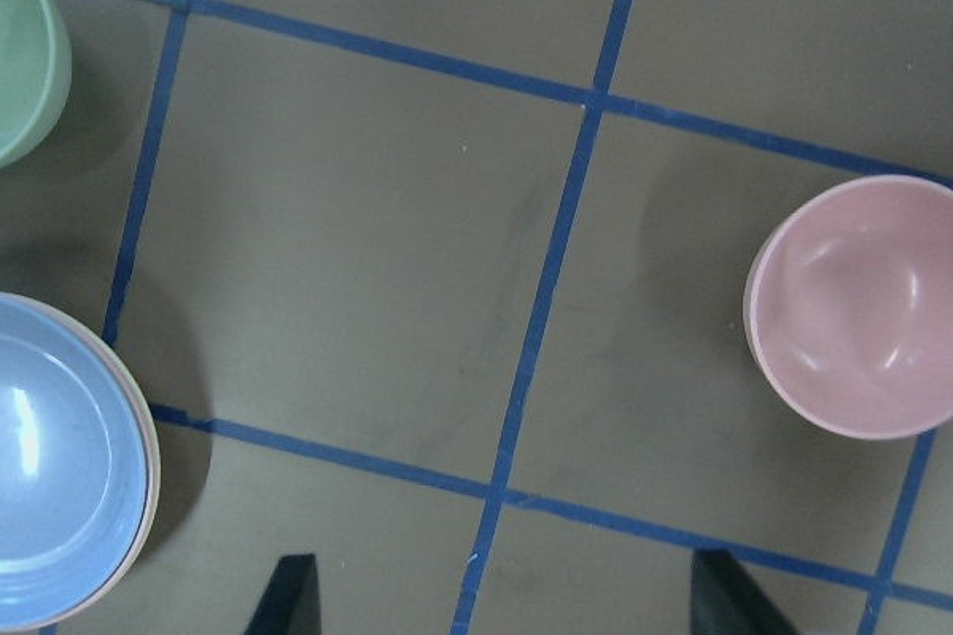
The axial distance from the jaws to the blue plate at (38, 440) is 28 centimetres.
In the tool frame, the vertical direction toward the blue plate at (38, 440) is down.
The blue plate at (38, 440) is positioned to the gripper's left.
